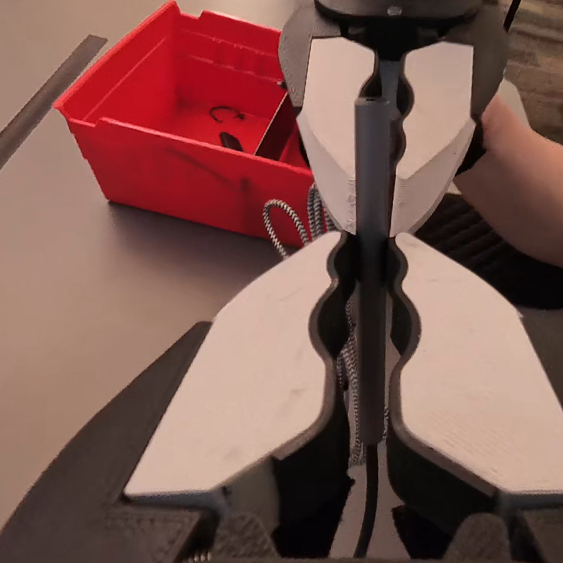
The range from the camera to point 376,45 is 19.5 cm.
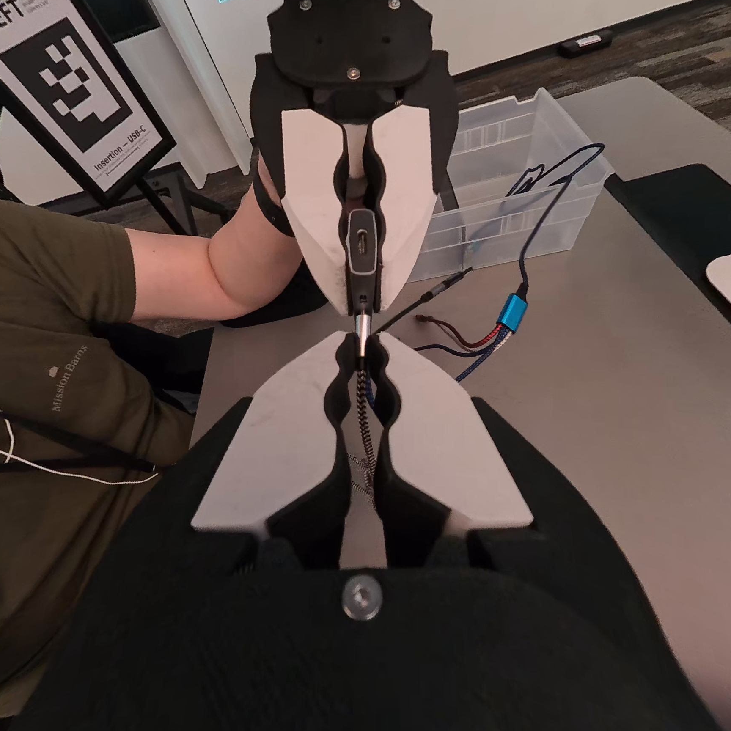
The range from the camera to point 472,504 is 6.8 cm.
